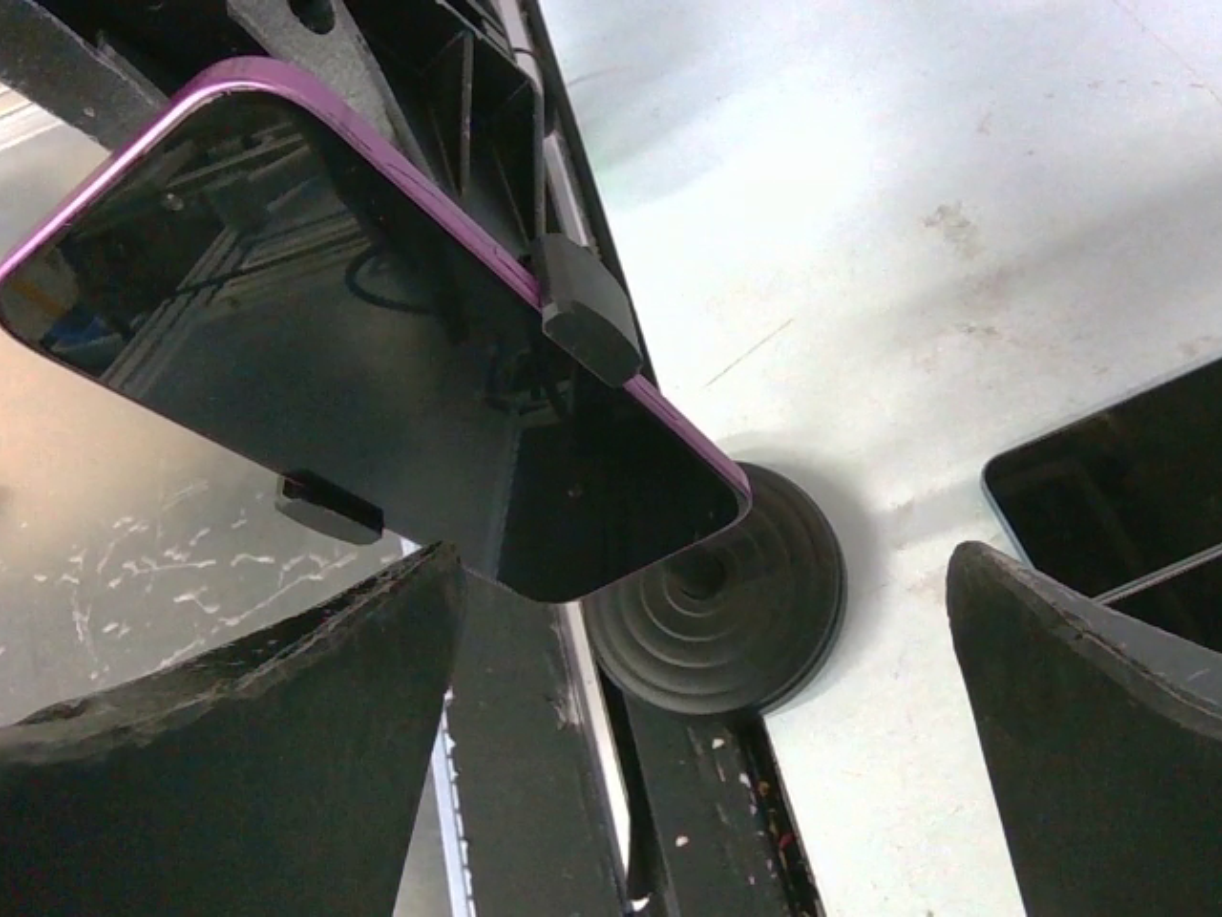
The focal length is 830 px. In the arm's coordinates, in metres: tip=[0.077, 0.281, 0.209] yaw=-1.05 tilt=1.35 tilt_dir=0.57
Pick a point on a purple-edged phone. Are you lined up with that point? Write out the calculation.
Purple-edged phone: pixel (256, 277)
Going straight down, the gripper lands at: (824, 724)
Error right in the image: about -0.062 m
Error up in the image: about 0.036 m
Image right, in the arm's axes = (cos(yaw), sin(yaw)) = (cos(-1.05), sin(-1.05)) = (0.498, -0.867)
Image up, in the arm's axes = (-sin(yaw), cos(yaw)) = (0.867, 0.498)
Move = error right * image right + error up * image up = -0.062 * (0.498, -0.867) + 0.036 * (0.867, 0.498) = (0.000, 0.072) m
Target = tip + move = (0.077, 0.281) + (0.000, 0.072) = (0.077, 0.353) m
Distance to move = sqrt(0.000^2 + 0.072^2) = 0.072 m
Lined up (within 0.02 m)? 0.072 >= 0.02, so no
